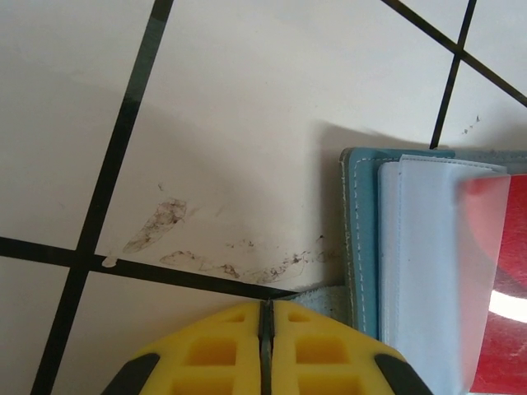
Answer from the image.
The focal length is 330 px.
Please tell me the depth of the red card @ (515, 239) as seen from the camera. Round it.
0.12 m
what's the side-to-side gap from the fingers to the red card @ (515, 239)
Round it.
0.09 m right
